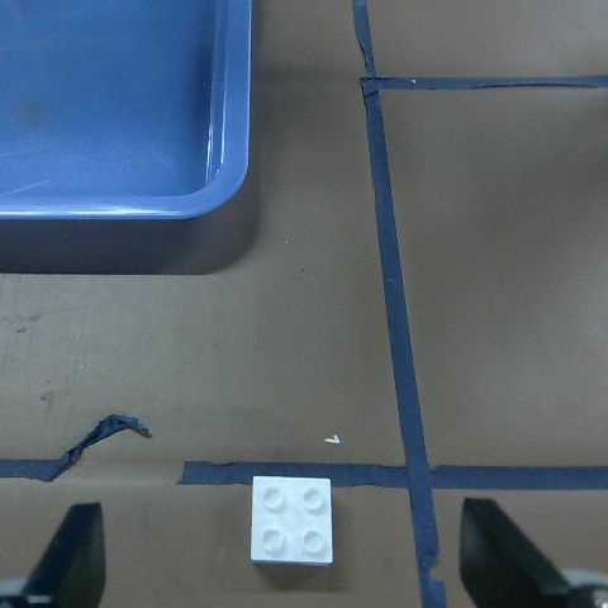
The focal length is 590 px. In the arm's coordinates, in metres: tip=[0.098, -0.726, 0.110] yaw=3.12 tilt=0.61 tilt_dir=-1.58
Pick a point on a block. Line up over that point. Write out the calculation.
Block: at (290, 532)
Spot straight below the gripper: (271, 553)
Gap right in the image: about 0.007 m
Gap up in the image: about 0.007 m
Image right, in the arm's axes = (cos(yaw), sin(yaw)) = (cos(3.12), sin(3.12)) = (-1.000, 0.022)
Image up, in the arm's axes = (-sin(yaw), cos(yaw)) = (-0.022, -1.000)
Move = gap right * image right + gap up * image up = 0.007 * (-1.000, 0.022) + 0.007 * (-0.022, -1.000) = (-0.007, -0.007) m
Goal = tip + move = (0.098, -0.726) + (-0.007, -0.007) = (0.091, -0.733) m
Length of the move = sqrt((-0.007)^2 + (-0.007)^2) = 0.010 m
Already lined up (within 0.02 m)? 0.010 < 0.02, so yes
